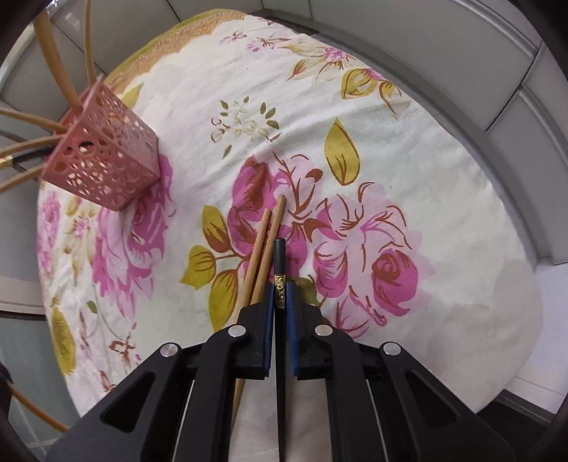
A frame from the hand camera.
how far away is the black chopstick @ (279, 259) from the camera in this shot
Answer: 12.7 centimetres, roughly.
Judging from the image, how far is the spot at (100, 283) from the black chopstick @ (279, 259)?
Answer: Approximately 19.2 centimetres.
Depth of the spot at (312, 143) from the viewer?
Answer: 14.6 centimetres, roughly.
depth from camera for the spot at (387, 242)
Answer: Somewhere near 12.2 centimetres.
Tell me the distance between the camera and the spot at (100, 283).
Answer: About 16.5 centimetres from the camera.
